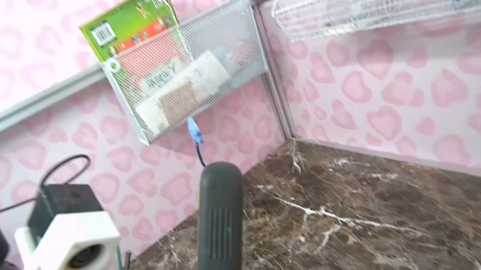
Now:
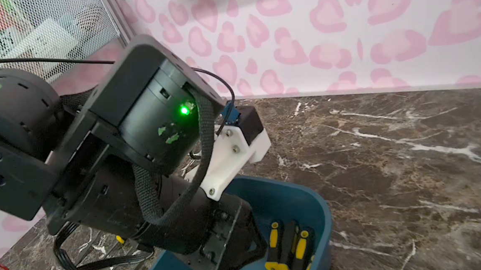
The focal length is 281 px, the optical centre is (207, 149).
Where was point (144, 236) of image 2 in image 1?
moved
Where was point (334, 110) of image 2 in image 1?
out of view
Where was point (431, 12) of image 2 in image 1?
out of view
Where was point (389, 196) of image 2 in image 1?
out of view
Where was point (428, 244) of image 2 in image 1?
out of view
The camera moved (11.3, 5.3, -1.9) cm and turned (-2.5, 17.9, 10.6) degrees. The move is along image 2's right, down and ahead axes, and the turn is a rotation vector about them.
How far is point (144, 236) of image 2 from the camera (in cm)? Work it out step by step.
Same point in image 1: it moved, so can't triangulate
Estimated depth ~ 20.0 cm
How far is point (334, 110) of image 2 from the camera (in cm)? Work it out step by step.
Same point in image 1: out of view, so can't triangulate
Estimated depth ~ 48.6 cm
